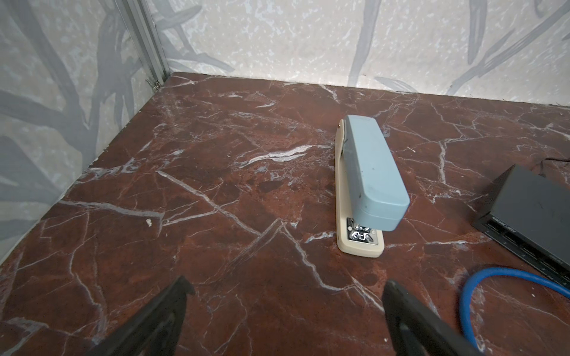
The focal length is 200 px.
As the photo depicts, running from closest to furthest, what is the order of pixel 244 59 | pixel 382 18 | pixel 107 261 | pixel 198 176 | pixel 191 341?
pixel 191 341, pixel 107 261, pixel 198 176, pixel 382 18, pixel 244 59

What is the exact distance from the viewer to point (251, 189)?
0.22m

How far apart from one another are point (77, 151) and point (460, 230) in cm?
47.7

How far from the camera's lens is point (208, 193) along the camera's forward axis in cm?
21.4

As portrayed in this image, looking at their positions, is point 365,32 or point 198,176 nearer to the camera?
point 198,176

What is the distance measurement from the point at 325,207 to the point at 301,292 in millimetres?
81

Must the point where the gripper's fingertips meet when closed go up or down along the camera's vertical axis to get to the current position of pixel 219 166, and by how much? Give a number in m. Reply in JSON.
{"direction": "up", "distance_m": 0.063}

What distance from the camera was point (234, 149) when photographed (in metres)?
0.26

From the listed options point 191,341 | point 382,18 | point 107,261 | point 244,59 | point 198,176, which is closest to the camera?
point 191,341

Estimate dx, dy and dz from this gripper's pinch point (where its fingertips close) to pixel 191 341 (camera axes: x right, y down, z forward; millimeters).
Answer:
(-63, 55, 44)

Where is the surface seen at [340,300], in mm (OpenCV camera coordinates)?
(45, 91, 159)

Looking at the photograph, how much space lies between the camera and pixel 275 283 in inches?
6.43

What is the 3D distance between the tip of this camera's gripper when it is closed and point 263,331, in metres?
0.07

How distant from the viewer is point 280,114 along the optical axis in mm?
310

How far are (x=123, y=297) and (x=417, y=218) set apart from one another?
27.2 centimetres

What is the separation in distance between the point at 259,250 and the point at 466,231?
0.21 meters

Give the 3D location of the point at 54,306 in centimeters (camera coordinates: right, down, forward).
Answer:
(-16.8, 8.8, 14.6)

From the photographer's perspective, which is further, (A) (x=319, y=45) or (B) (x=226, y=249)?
(A) (x=319, y=45)

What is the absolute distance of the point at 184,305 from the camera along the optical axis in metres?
0.10

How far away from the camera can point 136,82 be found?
1.203ft

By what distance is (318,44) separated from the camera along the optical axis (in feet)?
1.22

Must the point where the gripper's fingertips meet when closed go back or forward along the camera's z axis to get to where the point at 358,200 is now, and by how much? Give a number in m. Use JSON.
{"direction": "forward", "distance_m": 0.054}

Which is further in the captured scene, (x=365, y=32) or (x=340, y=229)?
(x=365, y=32)

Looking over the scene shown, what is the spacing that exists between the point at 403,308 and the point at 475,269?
16.7 centimetres

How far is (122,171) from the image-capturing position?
22.7 cm

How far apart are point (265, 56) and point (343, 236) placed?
1.156 feet

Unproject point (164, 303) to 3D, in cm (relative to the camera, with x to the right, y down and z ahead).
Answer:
(-4.7, 4.7, 7.9)
